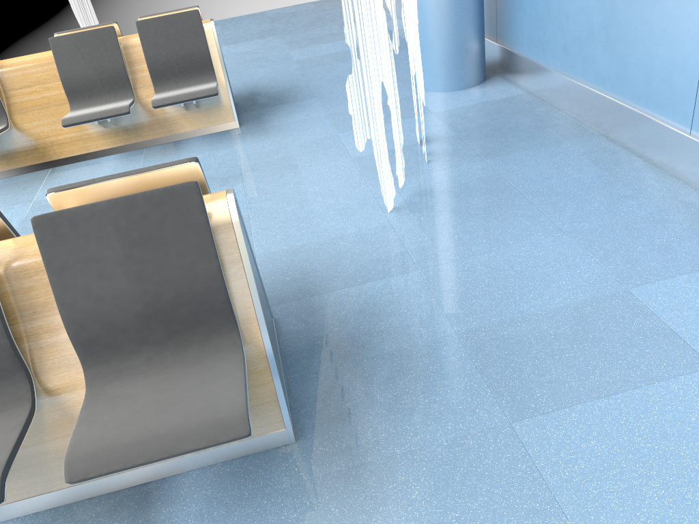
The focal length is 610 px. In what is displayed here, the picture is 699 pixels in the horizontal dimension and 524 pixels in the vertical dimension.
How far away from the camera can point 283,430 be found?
2046mm

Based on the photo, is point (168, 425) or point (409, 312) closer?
point (168, 425)

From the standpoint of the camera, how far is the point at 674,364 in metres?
2.11

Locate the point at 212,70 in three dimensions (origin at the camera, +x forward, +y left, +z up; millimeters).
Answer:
(4792, 1083, 1516)

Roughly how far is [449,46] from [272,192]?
6.54 ft

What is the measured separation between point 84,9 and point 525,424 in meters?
5.40

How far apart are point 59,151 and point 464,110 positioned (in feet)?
10.4

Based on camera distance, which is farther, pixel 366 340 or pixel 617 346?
pixel 366 340

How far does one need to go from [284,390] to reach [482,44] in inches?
144

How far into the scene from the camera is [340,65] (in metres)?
6.11

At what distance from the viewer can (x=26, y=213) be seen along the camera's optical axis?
4.08 m

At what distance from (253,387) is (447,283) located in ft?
3.53

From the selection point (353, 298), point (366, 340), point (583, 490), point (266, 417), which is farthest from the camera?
point (353, 298)

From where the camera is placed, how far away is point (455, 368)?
225 cm

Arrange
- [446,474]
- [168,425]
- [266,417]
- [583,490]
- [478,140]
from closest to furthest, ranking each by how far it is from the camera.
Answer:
1. [168,425]
2. [583,490]
3. [446,474]
4. [266,417]
5. [478,140]

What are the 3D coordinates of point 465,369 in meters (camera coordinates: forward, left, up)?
(2.23, -0.43, -0.40)

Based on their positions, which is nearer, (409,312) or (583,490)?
(583,490)

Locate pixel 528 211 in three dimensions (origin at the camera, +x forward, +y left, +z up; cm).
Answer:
(313, -93, 26)

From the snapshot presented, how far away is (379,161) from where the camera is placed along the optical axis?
3.15 m

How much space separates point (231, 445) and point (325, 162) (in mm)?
2412

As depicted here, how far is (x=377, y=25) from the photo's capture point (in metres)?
2.92

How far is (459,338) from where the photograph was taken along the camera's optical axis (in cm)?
238

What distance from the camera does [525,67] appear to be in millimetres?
4579
